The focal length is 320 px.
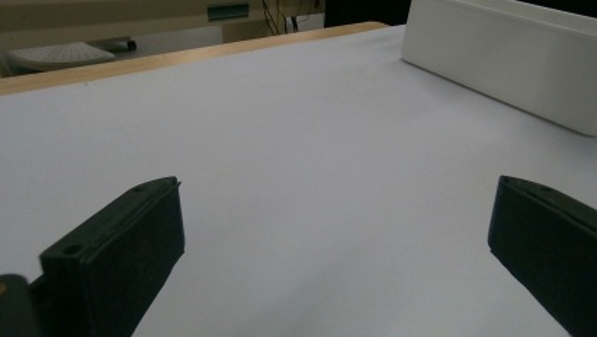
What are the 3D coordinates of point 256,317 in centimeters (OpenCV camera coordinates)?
(-2.1, 7.6, 16.0)

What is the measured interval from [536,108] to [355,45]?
0.875ft

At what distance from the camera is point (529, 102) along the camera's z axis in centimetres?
35.7

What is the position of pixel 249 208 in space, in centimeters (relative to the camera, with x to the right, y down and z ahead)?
(-3.4, 2.7, 21.7)

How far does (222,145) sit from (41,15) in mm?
1242

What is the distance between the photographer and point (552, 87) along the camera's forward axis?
13.19 inches

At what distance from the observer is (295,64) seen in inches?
16.57

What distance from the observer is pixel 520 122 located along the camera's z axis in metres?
0.348

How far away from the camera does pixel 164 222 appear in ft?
0.270

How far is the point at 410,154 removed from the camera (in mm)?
282

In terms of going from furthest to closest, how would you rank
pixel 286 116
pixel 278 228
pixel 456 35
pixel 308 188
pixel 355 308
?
pixel 456 35 > pixel 286 116 > pixel 308 188 > pixel 278 228 > pixel 355 308

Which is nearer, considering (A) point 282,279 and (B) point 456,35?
(A) point 282,279

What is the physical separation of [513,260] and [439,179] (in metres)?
0.186

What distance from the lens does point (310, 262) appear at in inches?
7.40

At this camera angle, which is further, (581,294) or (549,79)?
(549,79)

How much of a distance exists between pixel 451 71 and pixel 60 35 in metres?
1.321

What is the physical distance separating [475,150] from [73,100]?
389mm

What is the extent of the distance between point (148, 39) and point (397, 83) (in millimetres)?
2100

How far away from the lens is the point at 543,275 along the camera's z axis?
7.4 cm

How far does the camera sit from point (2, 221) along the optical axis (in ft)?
0.631

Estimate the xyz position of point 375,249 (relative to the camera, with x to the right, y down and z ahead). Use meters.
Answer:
(0.049, 0.051, 0.199)

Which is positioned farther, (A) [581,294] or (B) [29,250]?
(B) [29,250]

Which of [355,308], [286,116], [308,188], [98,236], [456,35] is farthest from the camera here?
[456,35]
